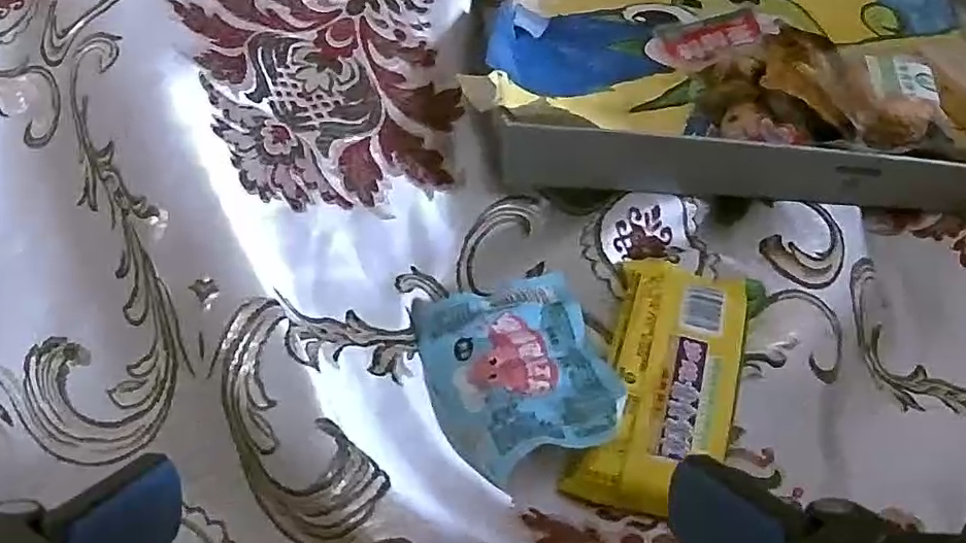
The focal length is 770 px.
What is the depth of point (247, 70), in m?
0.34
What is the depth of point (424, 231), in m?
0.35
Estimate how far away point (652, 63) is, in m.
0.42
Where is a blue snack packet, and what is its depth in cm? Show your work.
Position in the image: (513, 372)
Endpoints: (433, 408), (585, 336)
Size in the image = √((585 − 433)² + (408 − 336)²) = 168 px
True size ≈ 6.6 cm
Depth = focal length × true size / size in the image = 770 × 6.6 / 168 = 30.2 cm
